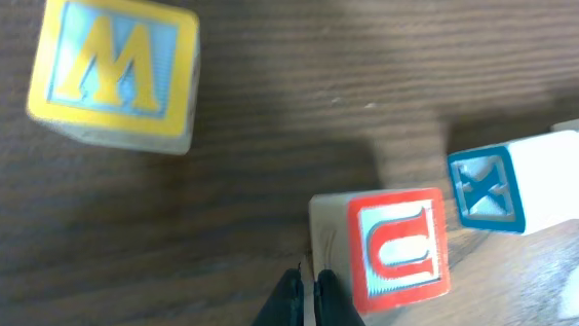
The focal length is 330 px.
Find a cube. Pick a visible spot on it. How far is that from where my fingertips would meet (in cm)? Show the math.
Where the fingertips would meet: pixel (306, 287), depth ~ 9.5 cm
Cube: pixel (379, 229), depth ~ 8.6 cm
Forward = object depth - fingertip depth = 8.6 - 9.5 = -0.9 cm
Right of the fingertips ~ 1.9 cm
Down from the fingertips ~ -1.8 cm
Distance = sqrt(forward**2 + right**2 + down**2) = sqrt((-0.9)**2 + 1.9**2 + (-1.8)**2) = 2.8 cm
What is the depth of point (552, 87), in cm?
15.6
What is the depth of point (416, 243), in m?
0.089
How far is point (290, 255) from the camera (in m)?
0.109
